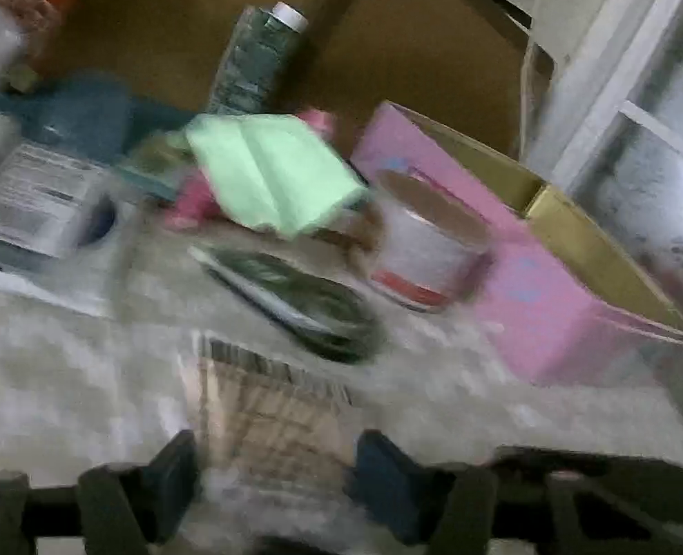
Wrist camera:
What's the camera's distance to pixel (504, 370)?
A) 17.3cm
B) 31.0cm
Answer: B) 31.0cm
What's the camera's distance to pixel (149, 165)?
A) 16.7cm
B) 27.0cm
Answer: B) 27.0cm
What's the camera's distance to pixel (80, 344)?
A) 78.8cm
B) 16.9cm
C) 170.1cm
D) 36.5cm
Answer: B) 16.9cm
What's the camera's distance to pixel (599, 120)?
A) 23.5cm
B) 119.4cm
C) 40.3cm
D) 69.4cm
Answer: D) 69.4cm
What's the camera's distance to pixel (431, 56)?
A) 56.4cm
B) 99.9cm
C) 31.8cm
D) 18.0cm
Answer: A) 56.4cm
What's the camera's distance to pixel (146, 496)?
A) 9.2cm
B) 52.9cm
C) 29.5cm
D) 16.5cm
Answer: A) 9.2cm
